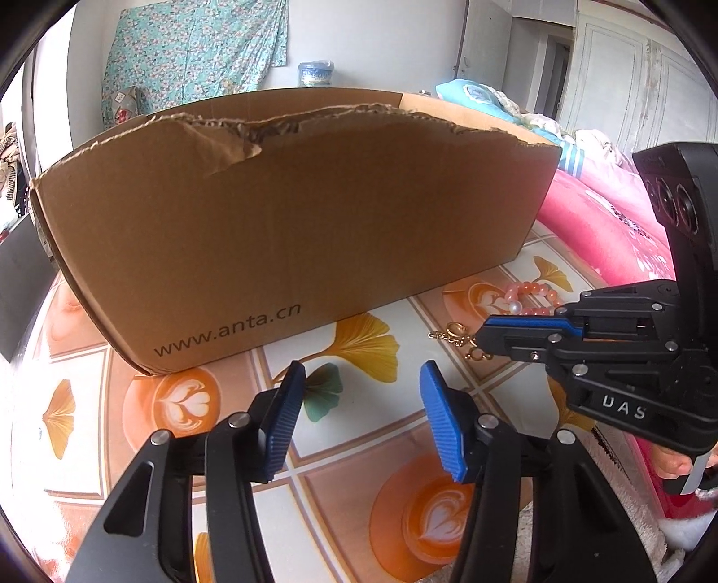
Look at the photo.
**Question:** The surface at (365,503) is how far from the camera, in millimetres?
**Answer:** 90 millimetres

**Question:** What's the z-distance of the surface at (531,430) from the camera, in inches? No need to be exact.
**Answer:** 5 inches

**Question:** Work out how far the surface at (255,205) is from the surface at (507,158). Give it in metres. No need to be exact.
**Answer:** 0.14 metres

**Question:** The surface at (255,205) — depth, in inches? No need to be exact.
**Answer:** 3 inches

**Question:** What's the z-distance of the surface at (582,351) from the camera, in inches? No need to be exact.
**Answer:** 3 inches

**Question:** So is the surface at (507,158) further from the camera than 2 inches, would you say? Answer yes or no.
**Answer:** yes

